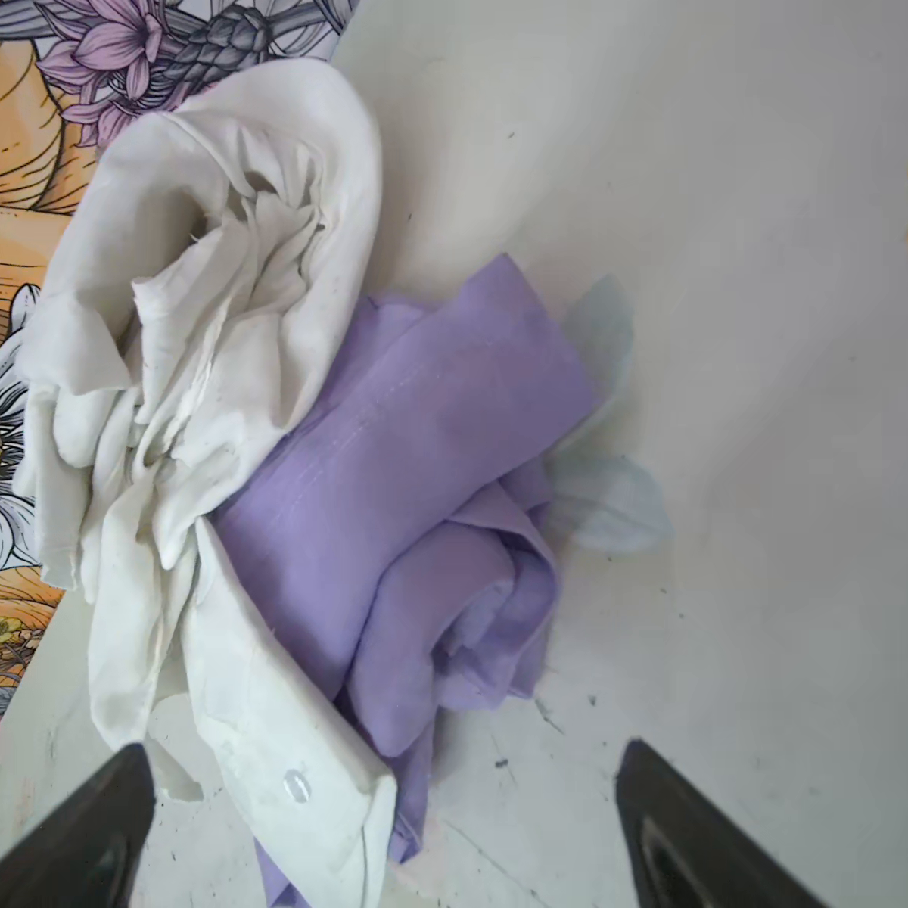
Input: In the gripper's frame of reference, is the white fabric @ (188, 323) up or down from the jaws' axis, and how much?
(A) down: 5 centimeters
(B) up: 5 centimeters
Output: (B) up: 5 centimeters
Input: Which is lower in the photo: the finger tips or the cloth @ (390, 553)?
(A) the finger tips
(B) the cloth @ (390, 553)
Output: (A) the finger tips
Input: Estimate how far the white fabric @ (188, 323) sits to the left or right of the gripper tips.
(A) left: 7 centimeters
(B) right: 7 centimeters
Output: (A) left: 7 centimeters
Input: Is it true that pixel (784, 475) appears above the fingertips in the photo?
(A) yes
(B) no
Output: (A) yes
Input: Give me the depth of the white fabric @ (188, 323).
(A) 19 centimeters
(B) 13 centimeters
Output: (A) 19 centimeters
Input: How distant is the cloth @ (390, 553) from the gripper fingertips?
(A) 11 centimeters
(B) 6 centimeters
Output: (B) 6 centimeters
